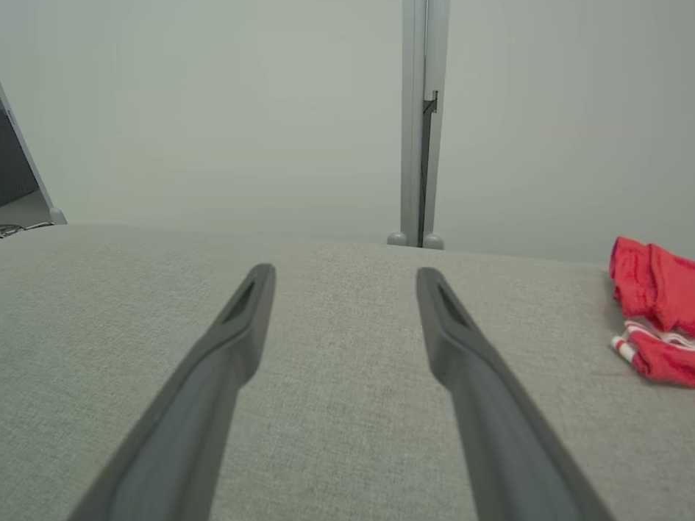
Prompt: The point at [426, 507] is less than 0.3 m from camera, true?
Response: Yep

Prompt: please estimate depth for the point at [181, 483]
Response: I'd estimate 0.054 m.

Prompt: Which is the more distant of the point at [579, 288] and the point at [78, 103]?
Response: Farther: the point at [78, 103]

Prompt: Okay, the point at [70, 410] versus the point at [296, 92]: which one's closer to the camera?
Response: Closer: the point at [70, 410]

